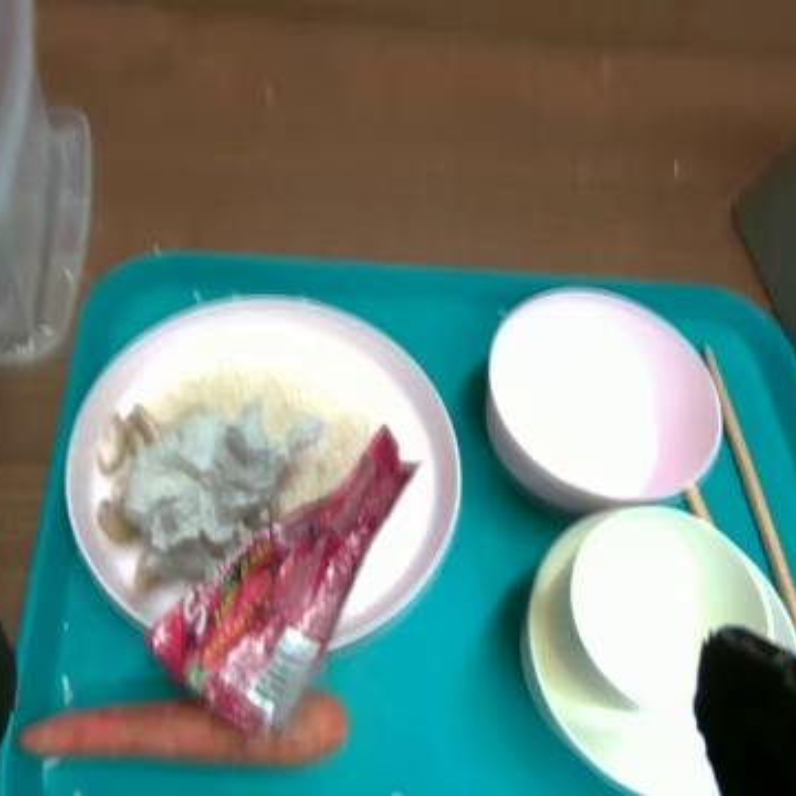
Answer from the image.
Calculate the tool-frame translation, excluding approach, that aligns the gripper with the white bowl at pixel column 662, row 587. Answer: Right by 11 cm; down by 11 cm.
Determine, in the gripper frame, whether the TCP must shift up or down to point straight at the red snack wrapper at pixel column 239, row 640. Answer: Down.
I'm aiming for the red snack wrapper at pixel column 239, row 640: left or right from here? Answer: Left.
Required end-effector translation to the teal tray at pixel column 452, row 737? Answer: Right by 4 cm; down by 20 cm; forward by 15 cm.
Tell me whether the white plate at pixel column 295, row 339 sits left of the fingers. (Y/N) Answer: Y.
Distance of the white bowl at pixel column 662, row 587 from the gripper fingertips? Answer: 21 cm.
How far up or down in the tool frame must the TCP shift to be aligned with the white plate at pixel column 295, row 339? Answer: Down by 7 cm.
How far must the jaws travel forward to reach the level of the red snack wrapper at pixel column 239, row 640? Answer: 14 cm.
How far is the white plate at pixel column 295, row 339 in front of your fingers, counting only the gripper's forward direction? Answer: 29 cm.
